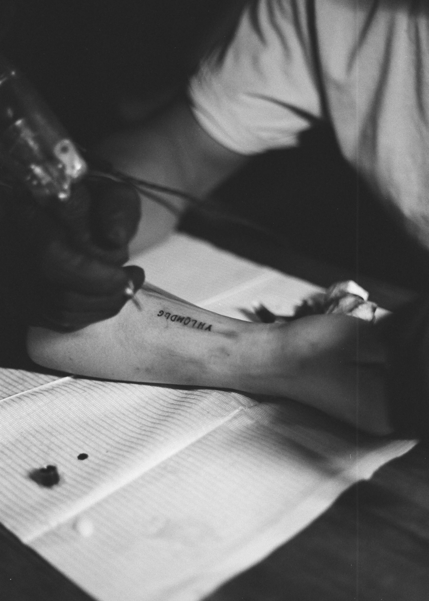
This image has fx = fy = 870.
When you look at this photo, can you tell me which of the two, the surface at (9, 478) or the mirrored text tattoo seen at (185, 321), is positioned farther away from the camera that took it?
Looks like the mirrored text tattoo seen at (185, 321).
Kindly provide the distance between the surface at (30, 409) and the mirrored text tattoo seen at (185, 321).
approx 15.0cm
Less than 90cm between the lens and the surface at (356, 394)? Write 1 for yes and 0 for no.
1
Straight-line distance, the surface at (9, 478) to the surface at (356, 394)?
About 27.1cm.
how far away is the surface at (30, 409) from the camera in this shot
Around 71.3cm.
what is distance of the surface at (108, 206) to the camera
About 69.0cm from the camera.
